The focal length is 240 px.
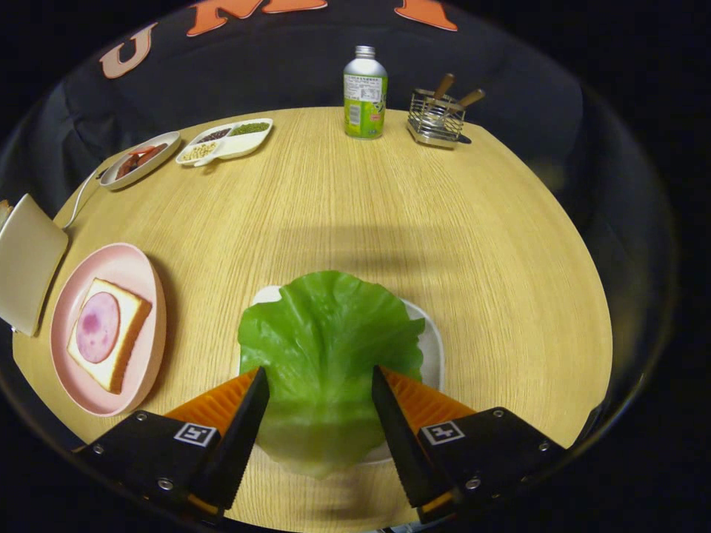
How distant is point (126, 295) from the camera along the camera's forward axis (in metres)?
0.144

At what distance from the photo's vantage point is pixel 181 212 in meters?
0.236

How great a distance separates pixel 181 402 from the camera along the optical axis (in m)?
0.122

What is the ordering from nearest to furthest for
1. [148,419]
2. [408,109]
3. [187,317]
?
[148,419] → [187,317] → [408,109]

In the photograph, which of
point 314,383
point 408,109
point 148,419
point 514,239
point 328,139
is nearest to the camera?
point 148,419

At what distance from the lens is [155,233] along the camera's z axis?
21.7 cm

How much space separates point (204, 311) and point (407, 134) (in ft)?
1.326

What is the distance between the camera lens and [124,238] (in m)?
0.213

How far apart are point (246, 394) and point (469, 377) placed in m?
0.153

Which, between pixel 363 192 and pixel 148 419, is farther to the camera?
pixel 363 192

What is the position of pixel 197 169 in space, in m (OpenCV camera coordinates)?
(-0.232, -0.176, 0.285)

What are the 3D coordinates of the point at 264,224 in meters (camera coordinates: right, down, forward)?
(-0.088, -0.048, 0.225)

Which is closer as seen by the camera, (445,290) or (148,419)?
(148,419)

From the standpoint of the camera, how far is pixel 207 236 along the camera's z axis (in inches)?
8.48

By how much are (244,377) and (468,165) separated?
388 mm

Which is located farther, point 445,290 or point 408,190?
point 408,190

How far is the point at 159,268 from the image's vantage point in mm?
191

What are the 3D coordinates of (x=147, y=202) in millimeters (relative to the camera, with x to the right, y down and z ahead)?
(-301, -116, 249)

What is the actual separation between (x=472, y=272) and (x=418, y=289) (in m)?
0.060

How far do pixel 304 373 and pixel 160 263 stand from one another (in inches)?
7.90

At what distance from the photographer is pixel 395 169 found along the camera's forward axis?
0.283 metres

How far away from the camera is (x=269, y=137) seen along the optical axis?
33.4 centimetres

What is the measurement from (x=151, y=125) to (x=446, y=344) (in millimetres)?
1016
